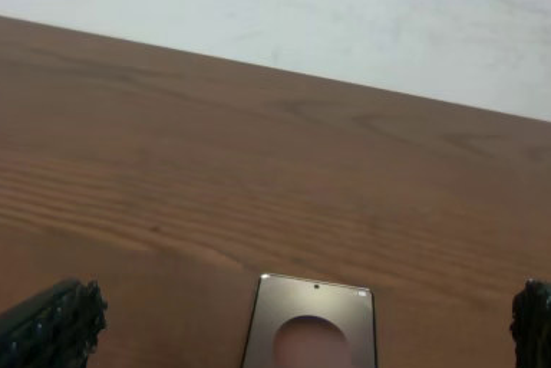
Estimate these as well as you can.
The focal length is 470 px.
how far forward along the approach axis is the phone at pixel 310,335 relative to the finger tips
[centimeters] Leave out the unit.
12.9
